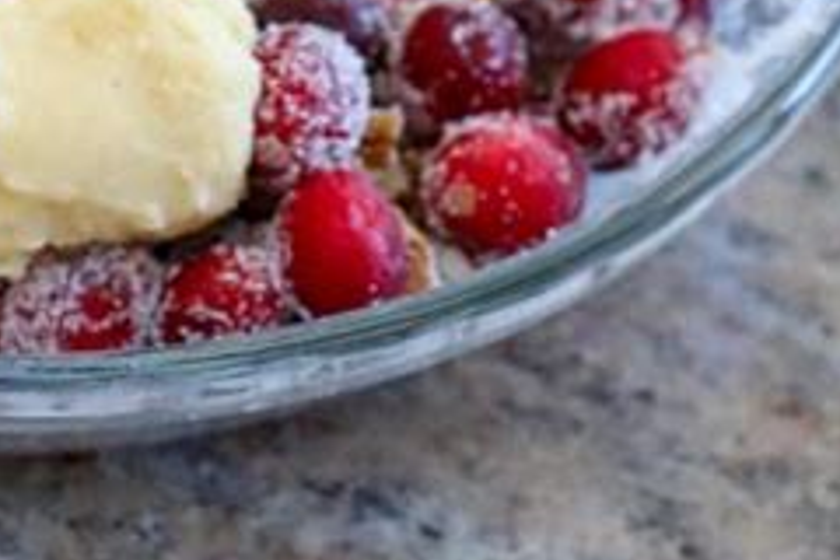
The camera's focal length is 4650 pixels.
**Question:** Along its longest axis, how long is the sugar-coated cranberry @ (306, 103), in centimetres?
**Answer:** 2.0 centimetres end to end.

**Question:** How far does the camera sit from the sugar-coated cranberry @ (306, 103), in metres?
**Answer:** 0.550 metres, roughly.

